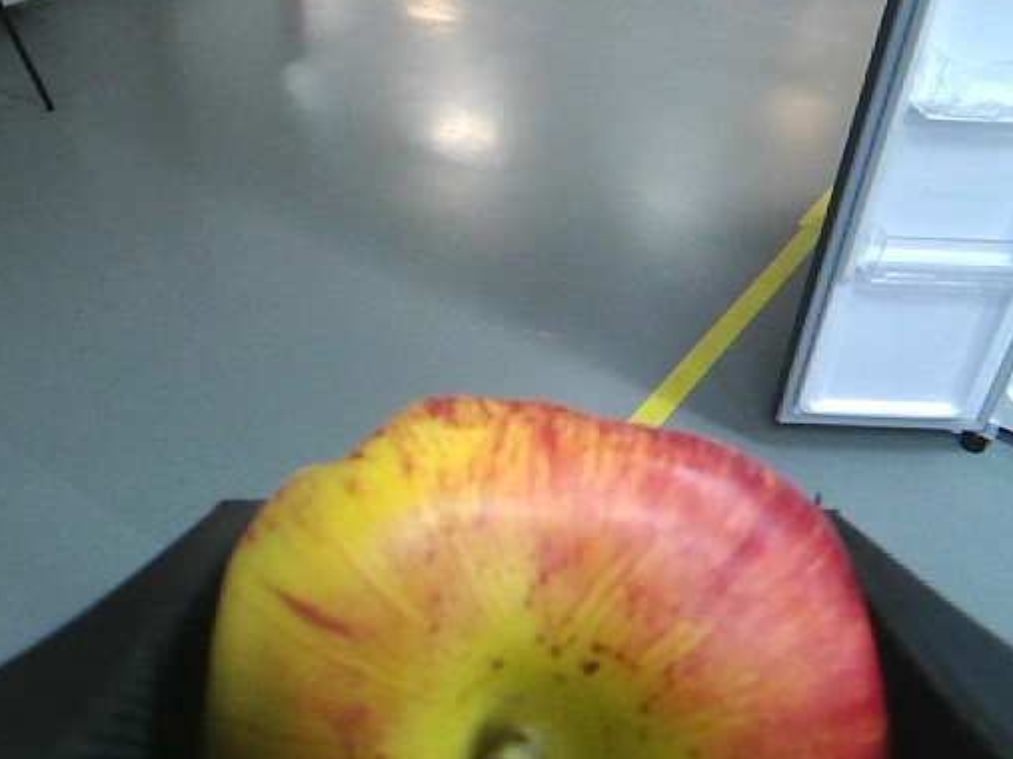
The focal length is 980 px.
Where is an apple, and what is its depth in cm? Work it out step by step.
Pixel: (556, 604)
Endpoints: (216, 619), (866, 619)
Size in pixels = 866 - 216 = 650 px
Actual size ~ 5.8 cm
Depth = focal length * actual size / size in pixels = 980 * 5.8 / 650 = 8.7 cm
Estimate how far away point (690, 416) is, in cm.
182.1
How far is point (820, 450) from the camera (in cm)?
177.1
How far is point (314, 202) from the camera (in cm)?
236.7
